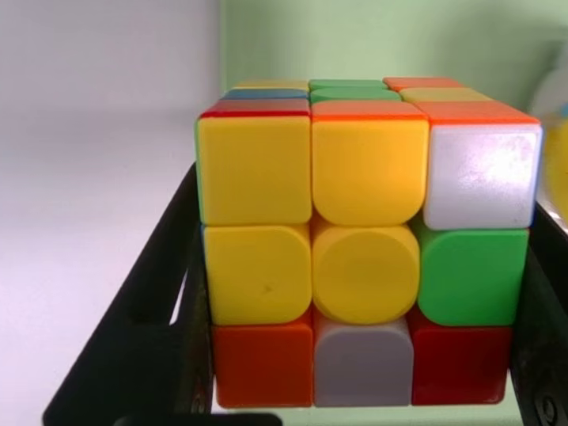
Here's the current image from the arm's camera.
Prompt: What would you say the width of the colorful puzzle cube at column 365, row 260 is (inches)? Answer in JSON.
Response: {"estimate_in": 0.8}

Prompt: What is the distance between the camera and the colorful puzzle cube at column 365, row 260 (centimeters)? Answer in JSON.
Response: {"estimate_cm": 10.0}

